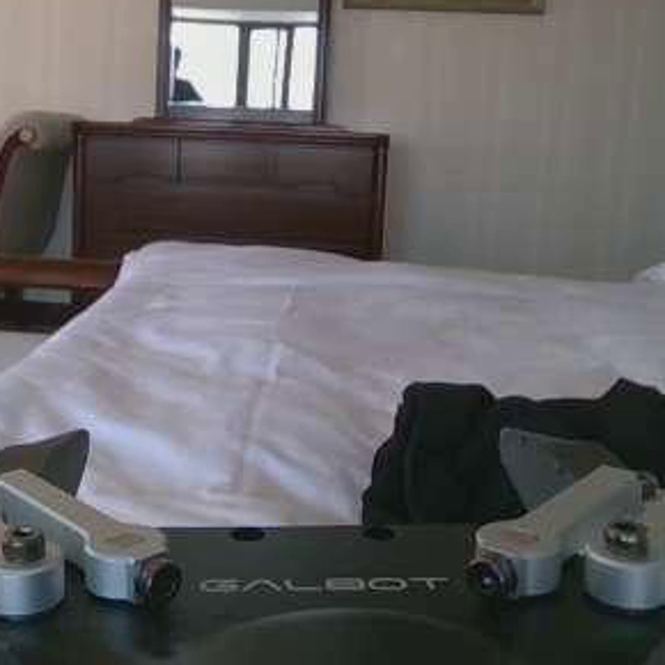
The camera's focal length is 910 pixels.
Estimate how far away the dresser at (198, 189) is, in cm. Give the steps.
Real size ≈ 111.8 cm
Opposite edges: (74, 189), (384, 189)
Size in pixels = 384 - 74 = 310 px
Distance from the camera = focal length · real size / size in pixels = 910 · 111.8 / 310 = 328.2 cm
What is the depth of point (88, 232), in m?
3.305
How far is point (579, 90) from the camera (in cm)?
357.4
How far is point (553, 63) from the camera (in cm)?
357.0
